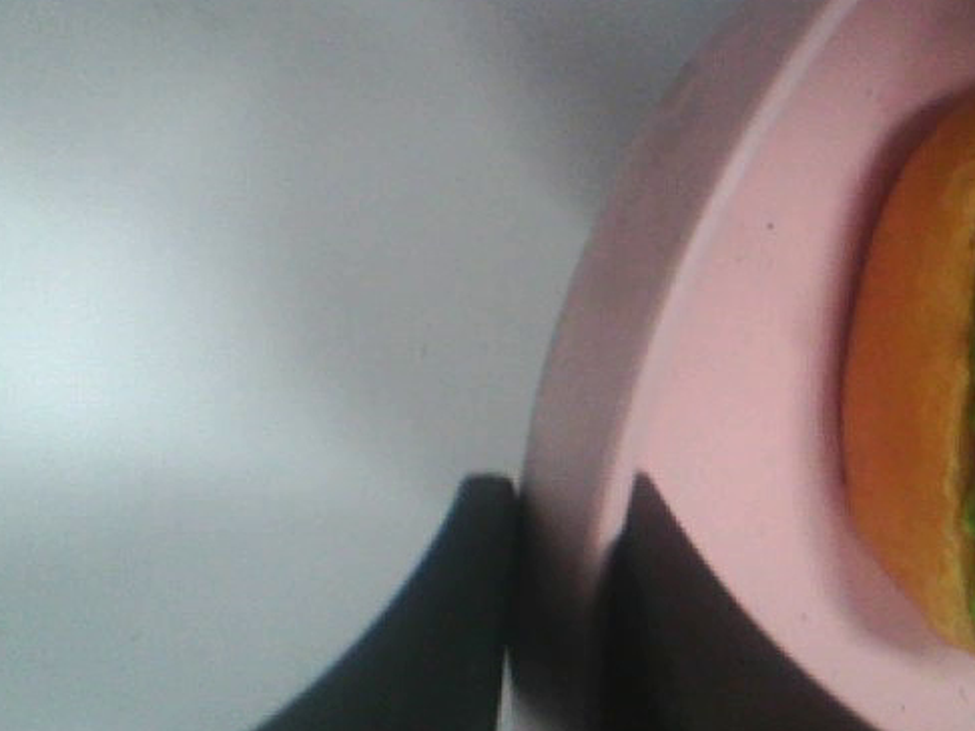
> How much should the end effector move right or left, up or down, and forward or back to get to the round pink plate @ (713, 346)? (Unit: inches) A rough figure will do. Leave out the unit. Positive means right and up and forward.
[+1, +1, +1]
